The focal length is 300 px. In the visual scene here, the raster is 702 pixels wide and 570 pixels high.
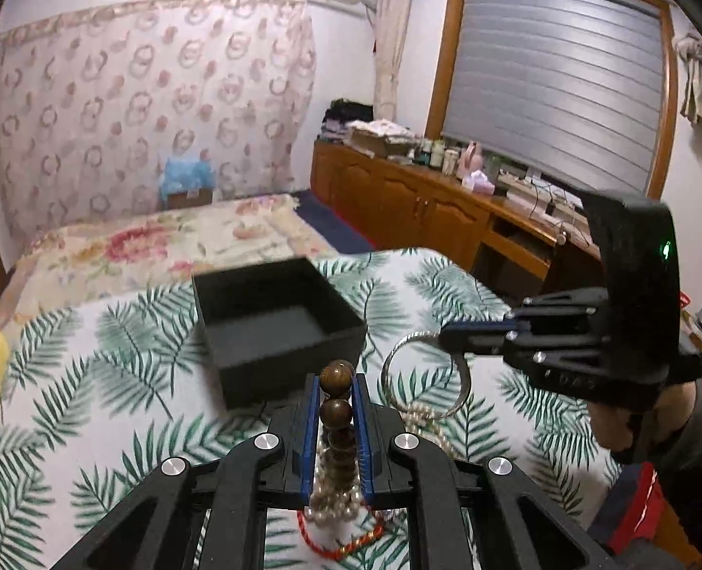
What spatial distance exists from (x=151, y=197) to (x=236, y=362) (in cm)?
204.1

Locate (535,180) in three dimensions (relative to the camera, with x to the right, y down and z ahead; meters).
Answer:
(1.062, -0.615, 1.445)

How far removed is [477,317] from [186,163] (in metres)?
2.021

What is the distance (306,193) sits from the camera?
62.15 inches

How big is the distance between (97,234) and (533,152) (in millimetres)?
2213

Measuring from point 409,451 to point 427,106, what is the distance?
2225mm

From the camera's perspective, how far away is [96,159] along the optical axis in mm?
1277

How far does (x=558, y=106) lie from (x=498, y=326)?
1754mm

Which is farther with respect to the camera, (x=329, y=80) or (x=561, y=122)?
(x=329, y=80)

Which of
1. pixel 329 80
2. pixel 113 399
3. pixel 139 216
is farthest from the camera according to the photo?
pixel 329 80

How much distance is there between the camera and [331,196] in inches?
85.55

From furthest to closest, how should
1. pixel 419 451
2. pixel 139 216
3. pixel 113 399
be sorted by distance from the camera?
pixel 139 216, pixel 113 399, pixel 419 451

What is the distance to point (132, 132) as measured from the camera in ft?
4.482

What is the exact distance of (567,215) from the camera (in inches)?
49.30

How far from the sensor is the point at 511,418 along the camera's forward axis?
0.257 metres

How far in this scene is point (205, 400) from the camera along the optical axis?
0.729ft

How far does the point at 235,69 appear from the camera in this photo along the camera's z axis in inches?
60.88

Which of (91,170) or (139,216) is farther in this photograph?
(91,170)

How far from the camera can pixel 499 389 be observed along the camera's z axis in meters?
0.290

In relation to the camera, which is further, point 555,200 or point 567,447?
point 555,200

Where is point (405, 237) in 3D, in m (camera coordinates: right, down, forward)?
(0.309, -0.270, 1.690)

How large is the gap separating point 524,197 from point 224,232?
4.975 feet

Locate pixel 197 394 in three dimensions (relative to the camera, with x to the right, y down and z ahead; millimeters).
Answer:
(-132, 93, 225)
